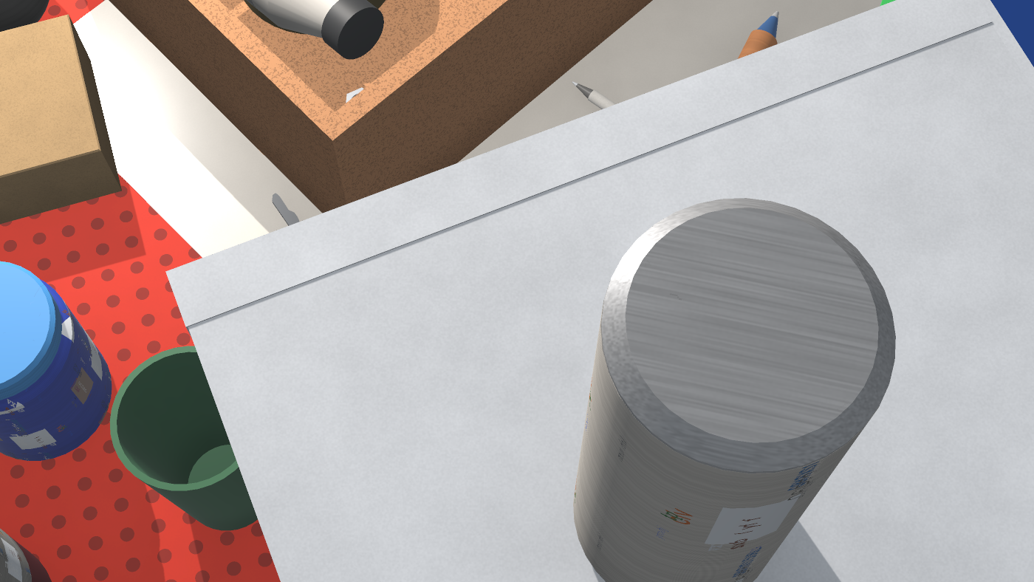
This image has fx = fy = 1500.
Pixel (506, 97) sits 821 millimetres from the camera.
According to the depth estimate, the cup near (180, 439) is 736 millimetres from the camera.
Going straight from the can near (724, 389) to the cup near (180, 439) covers 519 millimetres.
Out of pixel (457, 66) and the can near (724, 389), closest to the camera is the can near (724, 389).
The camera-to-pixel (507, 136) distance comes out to 843 millimetres.
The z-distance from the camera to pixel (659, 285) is 268 millimetres.
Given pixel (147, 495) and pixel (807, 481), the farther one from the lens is pixel (147, 495).
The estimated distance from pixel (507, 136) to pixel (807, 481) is 585 millimetres.
